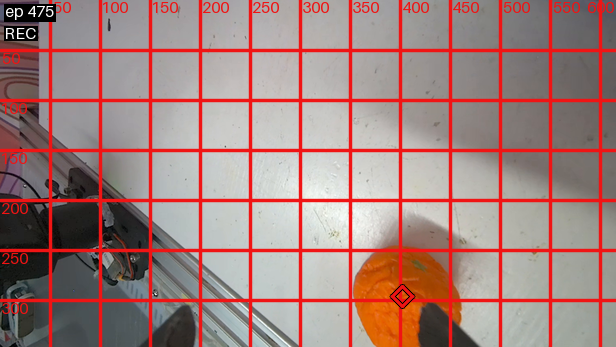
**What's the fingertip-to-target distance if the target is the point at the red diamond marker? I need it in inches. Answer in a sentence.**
The Euclidean distance from the gripper fingertips to the point at the red diamond marker is 3.4 inches.

